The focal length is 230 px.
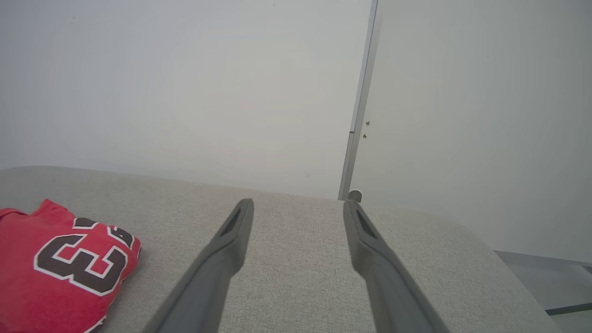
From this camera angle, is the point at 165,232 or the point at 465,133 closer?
the point at 165,232

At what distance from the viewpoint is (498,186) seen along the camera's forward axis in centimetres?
64.6

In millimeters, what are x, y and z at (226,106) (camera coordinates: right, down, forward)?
(-184, -157, 603)

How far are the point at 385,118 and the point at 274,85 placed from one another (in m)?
0.299

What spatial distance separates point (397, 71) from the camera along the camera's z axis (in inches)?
21.86

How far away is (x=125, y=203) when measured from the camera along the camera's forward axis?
1.223 ft

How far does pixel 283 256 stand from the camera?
0.292m

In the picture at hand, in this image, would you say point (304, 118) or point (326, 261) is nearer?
point (326, 261)

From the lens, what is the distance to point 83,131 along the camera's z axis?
25.88 inches

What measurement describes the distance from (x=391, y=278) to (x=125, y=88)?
2.501 ft

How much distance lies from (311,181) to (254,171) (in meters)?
0.169

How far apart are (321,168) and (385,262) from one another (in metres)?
0.584

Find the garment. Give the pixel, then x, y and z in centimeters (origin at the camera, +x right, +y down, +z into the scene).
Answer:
(59, 268), at (-21.0, 9.1, 19.1)

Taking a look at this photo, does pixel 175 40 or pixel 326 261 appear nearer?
pixel 326 261

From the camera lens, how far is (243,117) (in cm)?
61.2

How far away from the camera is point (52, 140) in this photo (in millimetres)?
671

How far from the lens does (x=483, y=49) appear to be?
0.519 m

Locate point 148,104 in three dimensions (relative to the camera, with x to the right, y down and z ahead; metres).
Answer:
(-0.405, -0.168, 0.616)
